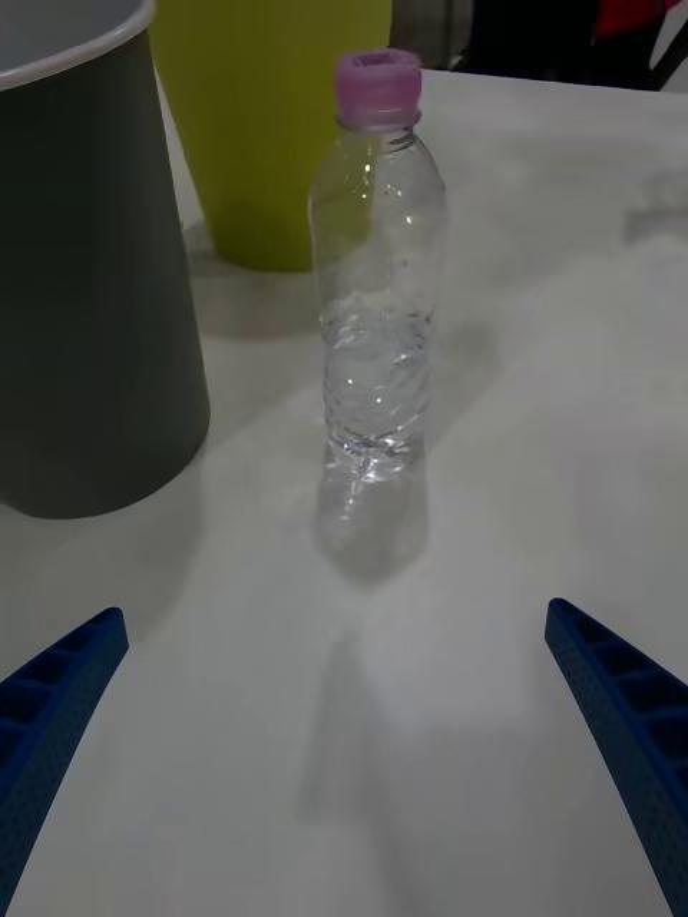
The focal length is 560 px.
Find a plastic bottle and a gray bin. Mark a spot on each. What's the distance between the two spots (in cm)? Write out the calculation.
Plastic bottle: pixel (376, 288), depth ≈ 25.9 cm
Gray bin: pixel (86, 288), depth ≈ 23.2 cm
Difference across the image ≈ 12.2 cm
Depth difference = 25.9 - 23.2 = 2.7 cm
Distance = √(difference across the image² + depth difference²) = √(12.2² + 2.7²) = 12.5 cm
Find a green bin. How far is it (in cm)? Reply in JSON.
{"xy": [273, 128], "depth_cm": 41.0}
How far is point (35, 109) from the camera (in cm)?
17.8
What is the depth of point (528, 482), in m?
0.345
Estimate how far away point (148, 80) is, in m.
0.216
